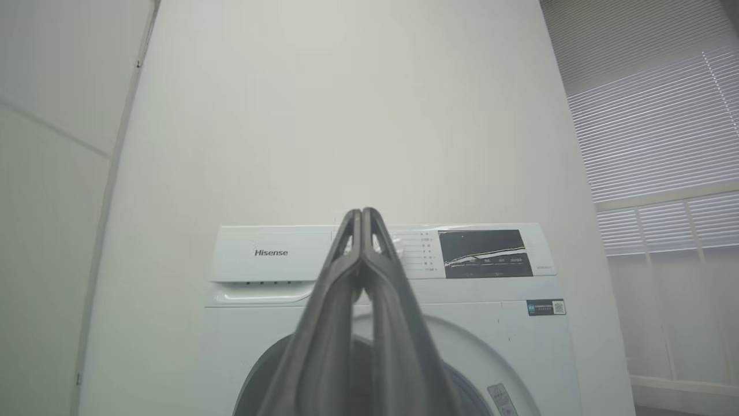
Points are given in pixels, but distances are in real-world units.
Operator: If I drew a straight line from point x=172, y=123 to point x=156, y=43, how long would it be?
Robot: Approximately 0.439 m
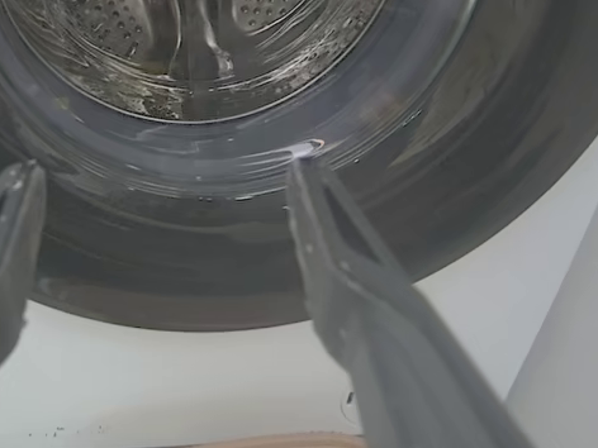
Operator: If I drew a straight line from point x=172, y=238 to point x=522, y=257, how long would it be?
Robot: Approximately 0.288 m
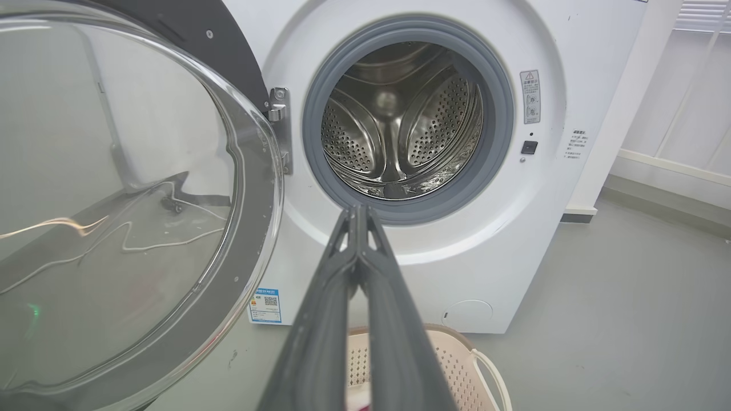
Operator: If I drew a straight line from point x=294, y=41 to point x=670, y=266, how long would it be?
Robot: Approximately 1.416 m
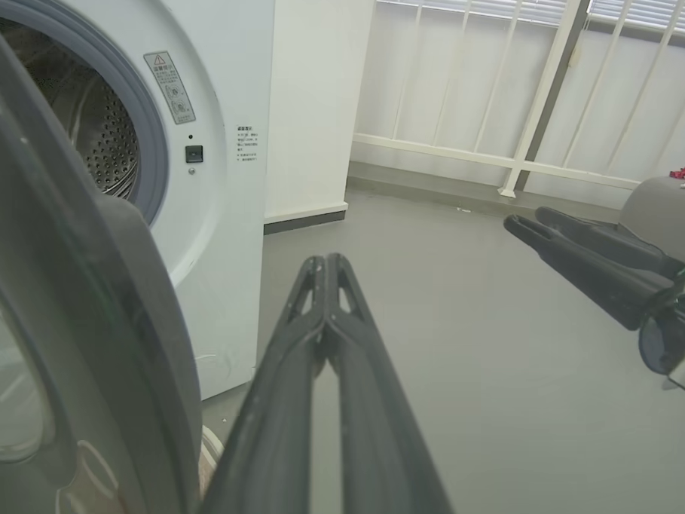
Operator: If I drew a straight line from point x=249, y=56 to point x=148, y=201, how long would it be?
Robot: Approximately 0.220 m
